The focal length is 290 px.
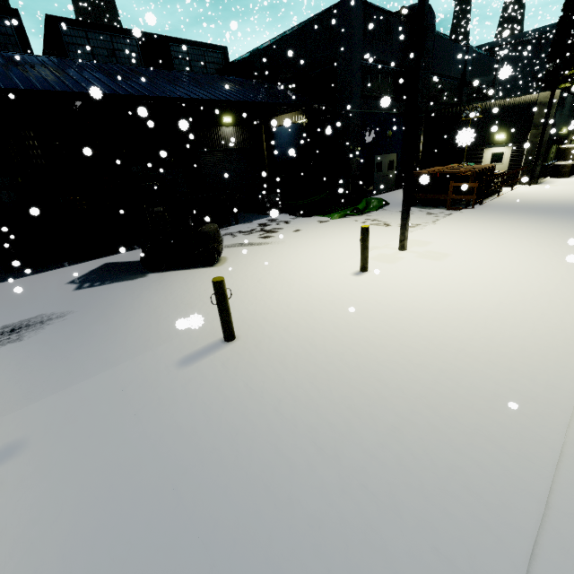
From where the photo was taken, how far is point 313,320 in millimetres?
5406

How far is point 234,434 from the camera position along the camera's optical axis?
328 cm

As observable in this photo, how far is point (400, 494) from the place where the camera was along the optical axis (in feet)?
8.44

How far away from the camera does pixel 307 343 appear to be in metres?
4.77

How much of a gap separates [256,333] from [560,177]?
24900mm

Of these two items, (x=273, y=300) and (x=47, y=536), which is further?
(x=273, y=300)

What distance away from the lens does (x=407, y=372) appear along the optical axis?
3943 millimetres

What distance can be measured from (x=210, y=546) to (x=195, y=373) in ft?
7.41

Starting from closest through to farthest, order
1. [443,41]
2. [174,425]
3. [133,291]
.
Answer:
[174,425] < [133,291] < [443,41]

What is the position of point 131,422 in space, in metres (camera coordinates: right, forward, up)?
(-1.93, 3.56, -1.69)

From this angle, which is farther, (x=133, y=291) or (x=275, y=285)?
(x=133, y=291)

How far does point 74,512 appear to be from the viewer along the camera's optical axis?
267cm

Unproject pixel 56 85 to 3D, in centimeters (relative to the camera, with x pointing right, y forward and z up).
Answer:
(-792, 984, 691)

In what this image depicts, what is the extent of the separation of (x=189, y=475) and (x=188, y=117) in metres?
20.2

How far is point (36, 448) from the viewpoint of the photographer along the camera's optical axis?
11.0 ft

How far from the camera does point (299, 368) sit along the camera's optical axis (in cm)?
421

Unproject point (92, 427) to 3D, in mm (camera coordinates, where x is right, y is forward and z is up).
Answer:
(-2401, 3549, -1736)

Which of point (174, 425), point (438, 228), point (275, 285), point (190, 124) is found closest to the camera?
point (174, 425)

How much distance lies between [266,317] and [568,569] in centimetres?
455

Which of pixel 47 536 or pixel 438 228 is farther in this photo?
pixel 438 228

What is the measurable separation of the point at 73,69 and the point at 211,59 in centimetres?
1184

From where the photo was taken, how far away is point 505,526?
2297mm

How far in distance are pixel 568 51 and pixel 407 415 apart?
141 ft
